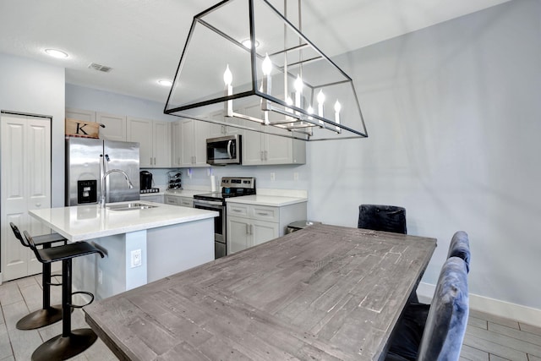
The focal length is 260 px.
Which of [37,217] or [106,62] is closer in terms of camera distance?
[37,217]

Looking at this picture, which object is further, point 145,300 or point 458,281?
point 145,300

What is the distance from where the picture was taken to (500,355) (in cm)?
180

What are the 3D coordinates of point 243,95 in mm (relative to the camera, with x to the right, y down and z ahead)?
(-92, -293, 902)

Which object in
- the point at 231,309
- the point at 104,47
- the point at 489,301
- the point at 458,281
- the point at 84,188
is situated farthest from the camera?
the point at 84,188

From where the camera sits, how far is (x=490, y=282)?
2.34 m

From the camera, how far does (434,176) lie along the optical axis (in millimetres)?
2607

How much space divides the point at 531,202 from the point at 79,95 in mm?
5748

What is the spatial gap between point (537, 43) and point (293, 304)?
113 inches

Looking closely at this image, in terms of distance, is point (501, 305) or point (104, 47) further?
point (104, 47)

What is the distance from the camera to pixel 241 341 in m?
0.77

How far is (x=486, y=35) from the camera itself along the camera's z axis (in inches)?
91.9

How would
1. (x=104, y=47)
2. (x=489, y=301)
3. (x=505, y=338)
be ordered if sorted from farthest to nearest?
(x=104, y=47) > (x=489, y=301) > (x=505, y=338)

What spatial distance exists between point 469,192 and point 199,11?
2.98 metres

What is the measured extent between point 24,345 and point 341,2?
3662mm

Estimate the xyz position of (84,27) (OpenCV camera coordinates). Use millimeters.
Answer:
(-1834, -1505, 2559)

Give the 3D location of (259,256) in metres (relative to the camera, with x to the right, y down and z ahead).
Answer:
(-0.06, 0.45, 1.53)

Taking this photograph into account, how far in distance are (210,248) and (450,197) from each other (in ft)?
7.83

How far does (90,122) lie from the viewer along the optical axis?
3.91 metres

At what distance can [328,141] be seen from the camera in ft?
11.0

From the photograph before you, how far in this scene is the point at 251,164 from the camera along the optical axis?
385 cm

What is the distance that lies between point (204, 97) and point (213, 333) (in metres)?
4.74

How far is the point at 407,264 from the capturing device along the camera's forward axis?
4.72 feet
